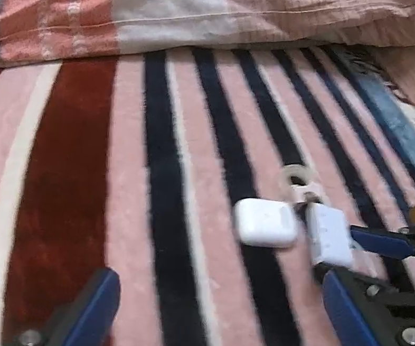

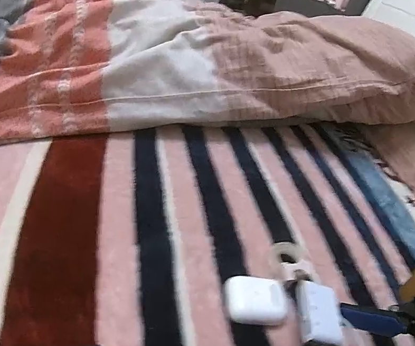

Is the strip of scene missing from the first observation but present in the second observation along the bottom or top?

top

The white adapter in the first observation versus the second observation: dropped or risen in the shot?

risen

